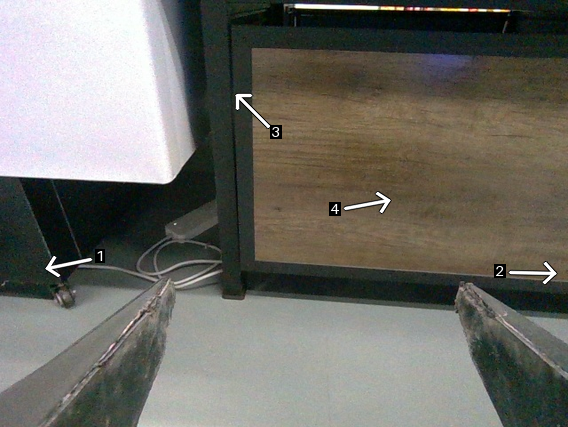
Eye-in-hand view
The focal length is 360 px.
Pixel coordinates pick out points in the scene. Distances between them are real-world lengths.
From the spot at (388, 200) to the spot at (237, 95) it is 303 millimeters.
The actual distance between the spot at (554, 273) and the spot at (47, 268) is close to 1026 millimeters.
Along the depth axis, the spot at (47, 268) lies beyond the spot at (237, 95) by 220 millimeters.
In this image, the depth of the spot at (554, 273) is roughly 666 millimeters.
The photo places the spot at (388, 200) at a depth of 612 millimeters.
